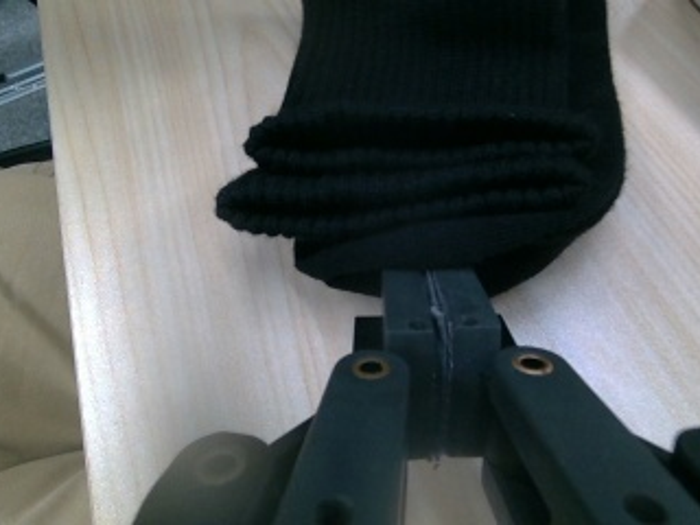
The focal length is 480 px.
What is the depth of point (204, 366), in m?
0.116
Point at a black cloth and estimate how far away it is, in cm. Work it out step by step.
Location: (436, 154)
Opposite edges: (246, 146), (622, 146)
Size in pixels = 622 − 246 = 376 px
True size ≈ 7.7 cm
Distance from the camera = focal length × true size / size in pixels = 480 × 7.7 / 376 = 9.8 cm
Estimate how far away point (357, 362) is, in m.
0.065
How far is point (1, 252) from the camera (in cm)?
24.9
